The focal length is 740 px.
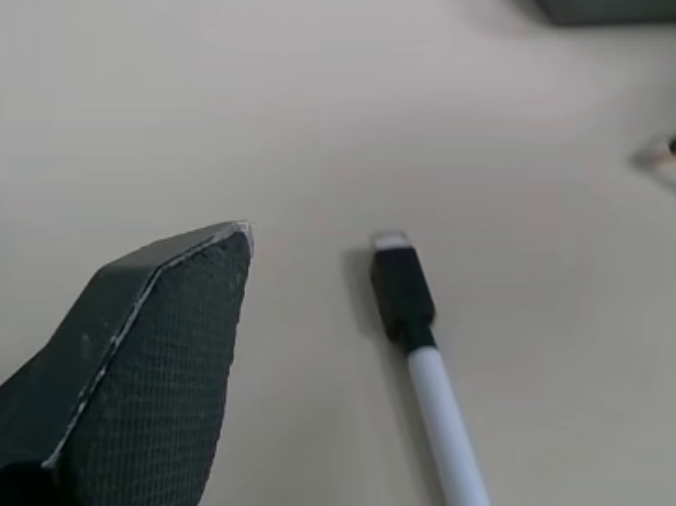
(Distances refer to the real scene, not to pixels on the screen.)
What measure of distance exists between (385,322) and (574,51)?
0.186 m

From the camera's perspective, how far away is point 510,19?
0.333 metres

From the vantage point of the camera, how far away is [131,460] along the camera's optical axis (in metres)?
0.071

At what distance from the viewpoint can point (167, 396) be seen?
0.256 ft

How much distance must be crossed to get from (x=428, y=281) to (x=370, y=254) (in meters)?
0.020

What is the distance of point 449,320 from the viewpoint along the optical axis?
0.212 metres

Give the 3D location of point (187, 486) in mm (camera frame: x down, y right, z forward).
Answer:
(25, -15, 83)

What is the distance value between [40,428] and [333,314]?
150 millimetres

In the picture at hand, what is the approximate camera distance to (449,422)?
0.183 m

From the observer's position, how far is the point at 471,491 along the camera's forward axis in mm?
172

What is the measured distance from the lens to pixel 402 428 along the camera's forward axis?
0.188 meters

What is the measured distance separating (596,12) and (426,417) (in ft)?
0.736

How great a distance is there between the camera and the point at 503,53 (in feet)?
1.026

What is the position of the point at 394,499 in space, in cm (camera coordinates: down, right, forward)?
(5.7, 1.4, 17.5)

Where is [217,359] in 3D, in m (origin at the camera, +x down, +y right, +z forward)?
(0.013, -0.014, 0.095)

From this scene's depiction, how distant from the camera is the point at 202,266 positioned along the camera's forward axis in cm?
9.0
